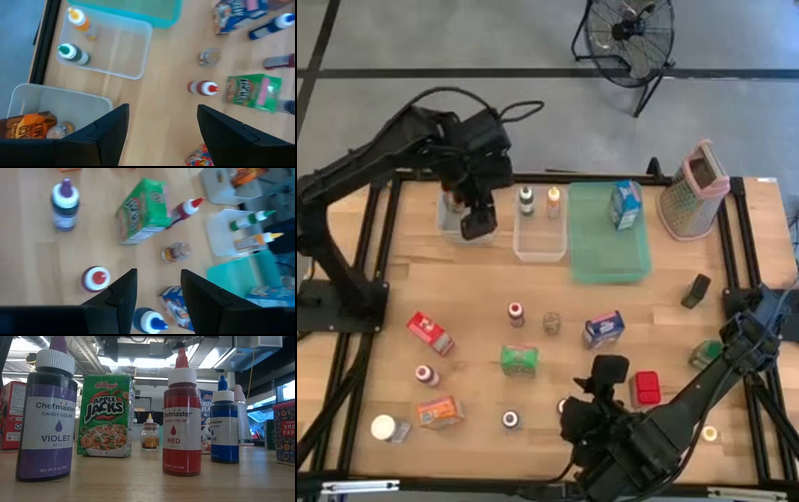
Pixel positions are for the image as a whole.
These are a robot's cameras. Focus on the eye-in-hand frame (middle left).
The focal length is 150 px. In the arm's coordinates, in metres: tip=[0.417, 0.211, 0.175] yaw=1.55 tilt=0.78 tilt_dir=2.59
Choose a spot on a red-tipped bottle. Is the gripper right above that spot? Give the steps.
Red-tipped bottle: pixel (183, 210)
Where the gripper would land: (106, 287)
Offset right in the image ≈ 0.127 m
Offset up in the image ≈ 0.151 m
Image right, in the arm's axes = (cos(yaw), sin(yaw)) = (cos(1.55), sin(1.55)) = (0.021, 1.000)
Image up, in the arm's axes = (-sin(yaw), cos(yaw)) = (-1.000, 0.021)
Move = offset right × image right + offset up × image up = 0.127 × (0.021, 1.000) + 0.151 × (-1.000, 0.021) = (-0.148, 0.130) m
Goal = tip + move = (0.417, 0.211) + (-0.148, 0.130) = (0.269, 0.341) m
Distance to move = √((-0.148)² + 0.130²) = 0.197 m
Lined up (within 0.02 m)? 0.197 ≥ 0.02, so no
